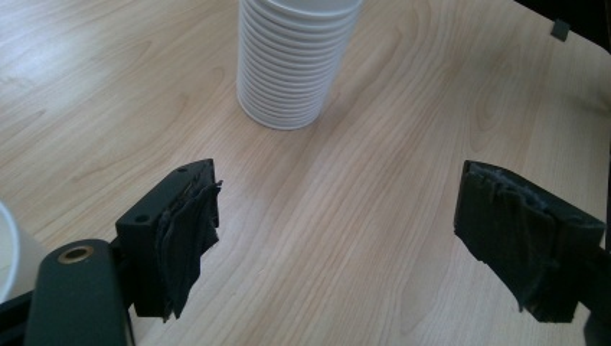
The point at (160, 82) vs the point at (376, 284), which is nearer the lens?
Answer:
point at (376, 284)
Is the point at (195, 52) less than 37 cm away from where the picture was taken? (yes/no)
Answer:
Yes
Between the point at (156, 293) and the point at (160, 82), what's the distance, in centimetres? Just the number.
Answer:
22
How far does the point at (335, 228) lie from the point of view of this shot, in centimetres? Just the number.
Answer:
22
Depth reading at the point at (156, 293), in centimetres? Just the number.
Answer:
7
Need depth of the point at (471, 258) from the camera. Report lengths in centimetres. Just the number.
Answer:
23
